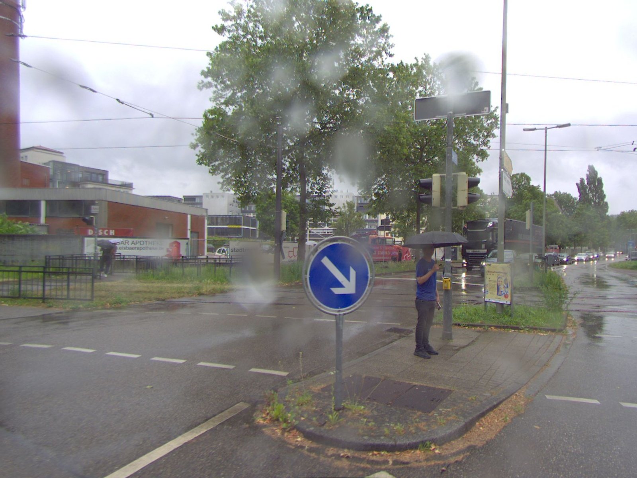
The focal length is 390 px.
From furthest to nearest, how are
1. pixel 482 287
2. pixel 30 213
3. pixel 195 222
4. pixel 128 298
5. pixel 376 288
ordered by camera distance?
pixel 195 222 > pixel 30 213 > pixel 128 298 > pixel 482 287 > pixel 376 288

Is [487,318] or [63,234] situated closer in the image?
[487,318]

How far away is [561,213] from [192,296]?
52.8m

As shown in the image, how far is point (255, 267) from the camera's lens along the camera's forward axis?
3452 mm

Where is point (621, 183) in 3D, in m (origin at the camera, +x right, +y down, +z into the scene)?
(23.20, -4.14, 28.79)

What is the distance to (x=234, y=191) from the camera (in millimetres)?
26428

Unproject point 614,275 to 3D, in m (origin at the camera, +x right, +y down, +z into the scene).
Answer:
(22.96, 2.71, 29.09)

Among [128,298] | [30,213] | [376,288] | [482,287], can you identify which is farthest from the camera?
[30,213]

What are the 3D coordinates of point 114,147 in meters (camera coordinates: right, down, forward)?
(-9.61, -4.15, 19.15)

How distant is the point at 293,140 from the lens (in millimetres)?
3471

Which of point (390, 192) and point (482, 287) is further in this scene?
point (390, 192)

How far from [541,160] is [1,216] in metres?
31.4

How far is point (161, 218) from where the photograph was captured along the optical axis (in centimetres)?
3403

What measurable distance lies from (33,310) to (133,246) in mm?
15319

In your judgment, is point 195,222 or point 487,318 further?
point 195,222

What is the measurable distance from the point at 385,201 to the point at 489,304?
25.6 m

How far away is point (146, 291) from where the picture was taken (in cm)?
1280

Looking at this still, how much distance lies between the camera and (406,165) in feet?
91.4

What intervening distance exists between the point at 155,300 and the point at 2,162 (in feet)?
161

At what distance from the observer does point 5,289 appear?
37.1ft

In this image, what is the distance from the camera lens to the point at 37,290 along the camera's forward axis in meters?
13.0

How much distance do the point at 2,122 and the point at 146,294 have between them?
4972 cm

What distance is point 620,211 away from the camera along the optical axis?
95.0 ft
